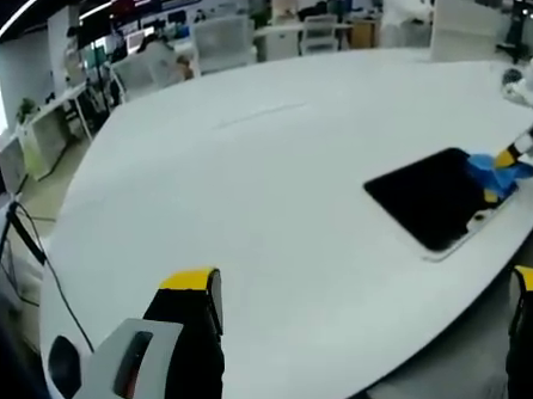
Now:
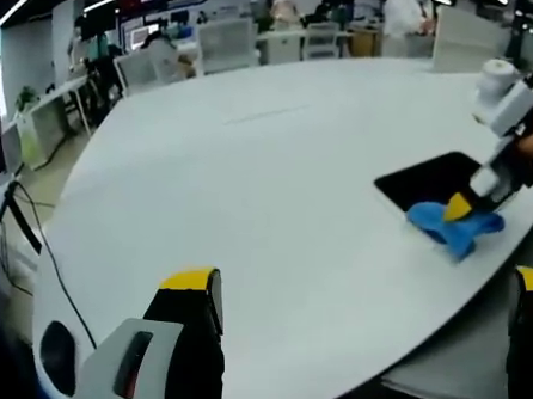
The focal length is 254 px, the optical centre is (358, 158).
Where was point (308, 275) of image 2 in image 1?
[293, 288]
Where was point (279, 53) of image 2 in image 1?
[277, 48]
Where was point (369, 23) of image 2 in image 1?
[368, 13]
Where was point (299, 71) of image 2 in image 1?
[297, 66]
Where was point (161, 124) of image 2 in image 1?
[155, 131]
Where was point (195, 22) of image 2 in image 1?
[193, 21]
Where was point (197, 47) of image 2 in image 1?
[193, 47]
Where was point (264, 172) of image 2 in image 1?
[252, 178]
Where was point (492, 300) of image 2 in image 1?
[487, 313]
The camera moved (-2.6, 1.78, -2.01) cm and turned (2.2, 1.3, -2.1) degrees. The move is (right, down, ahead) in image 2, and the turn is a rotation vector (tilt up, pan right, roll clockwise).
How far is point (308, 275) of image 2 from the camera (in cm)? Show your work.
Match in image 1: (293, 288)
Lens distortion: too large to triangulate
Estimated depth: about 25.3 cm
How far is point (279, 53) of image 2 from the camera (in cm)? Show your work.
Match in image 1: (277, 48)
Lens distortion: too large to triangulate
Estimated depth: about 300.2 cm
